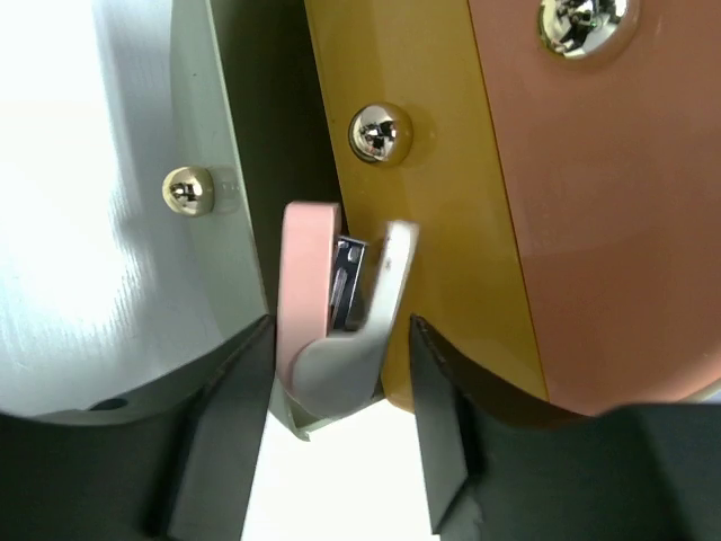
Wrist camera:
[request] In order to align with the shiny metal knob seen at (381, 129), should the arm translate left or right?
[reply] Right
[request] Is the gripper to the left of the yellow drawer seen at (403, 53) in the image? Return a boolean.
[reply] True
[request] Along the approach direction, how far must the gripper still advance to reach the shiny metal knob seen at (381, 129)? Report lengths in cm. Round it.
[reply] 5 centimetres
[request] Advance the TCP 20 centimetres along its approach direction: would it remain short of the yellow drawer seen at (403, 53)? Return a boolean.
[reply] False
